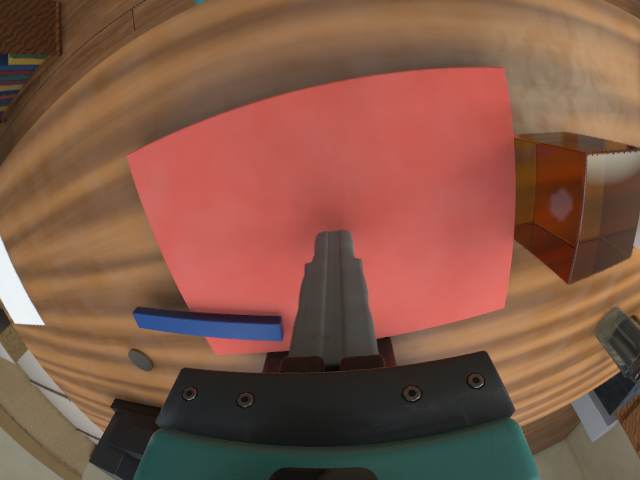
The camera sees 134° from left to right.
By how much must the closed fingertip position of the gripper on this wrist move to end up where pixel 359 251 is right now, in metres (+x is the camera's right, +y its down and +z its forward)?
(0.018, 0.006, 0.020)

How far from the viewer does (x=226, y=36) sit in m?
0.15

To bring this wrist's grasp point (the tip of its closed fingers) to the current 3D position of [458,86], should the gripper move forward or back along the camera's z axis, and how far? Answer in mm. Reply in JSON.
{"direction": "back", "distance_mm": 29}

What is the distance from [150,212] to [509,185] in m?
0.27

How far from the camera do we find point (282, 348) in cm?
23.1

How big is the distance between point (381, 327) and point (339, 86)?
18.3 cm

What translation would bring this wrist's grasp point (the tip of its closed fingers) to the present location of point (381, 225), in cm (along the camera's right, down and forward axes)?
(3.2, -1.2, 1.2)

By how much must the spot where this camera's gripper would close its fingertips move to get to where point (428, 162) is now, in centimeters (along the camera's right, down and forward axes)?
(6.0, -5.1, -0.7)

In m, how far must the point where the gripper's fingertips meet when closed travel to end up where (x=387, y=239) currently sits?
0.04

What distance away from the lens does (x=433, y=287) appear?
198 millimetres

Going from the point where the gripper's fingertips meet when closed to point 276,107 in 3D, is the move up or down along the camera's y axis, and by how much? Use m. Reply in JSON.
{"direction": "up", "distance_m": 0.082}

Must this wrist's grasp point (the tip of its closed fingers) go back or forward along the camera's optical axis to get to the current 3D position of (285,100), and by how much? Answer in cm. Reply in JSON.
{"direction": "back", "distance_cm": 1.8}

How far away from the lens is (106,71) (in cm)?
15.4

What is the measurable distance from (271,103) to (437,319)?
207mm

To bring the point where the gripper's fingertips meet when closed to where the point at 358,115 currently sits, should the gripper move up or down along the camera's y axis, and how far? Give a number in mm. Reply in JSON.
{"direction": "up", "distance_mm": 77}

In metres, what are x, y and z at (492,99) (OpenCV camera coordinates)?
(0.114, -0.093, 0.139)

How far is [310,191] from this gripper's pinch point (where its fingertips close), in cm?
3.6

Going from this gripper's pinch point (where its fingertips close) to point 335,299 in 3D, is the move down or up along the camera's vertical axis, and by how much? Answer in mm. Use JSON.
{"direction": "down", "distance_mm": 21}

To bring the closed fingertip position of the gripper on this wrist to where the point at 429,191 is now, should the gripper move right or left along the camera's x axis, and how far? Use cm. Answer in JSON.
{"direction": "right", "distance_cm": 6.3}

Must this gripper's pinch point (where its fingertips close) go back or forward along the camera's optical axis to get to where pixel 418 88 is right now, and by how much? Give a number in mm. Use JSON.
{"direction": "back", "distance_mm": 26}
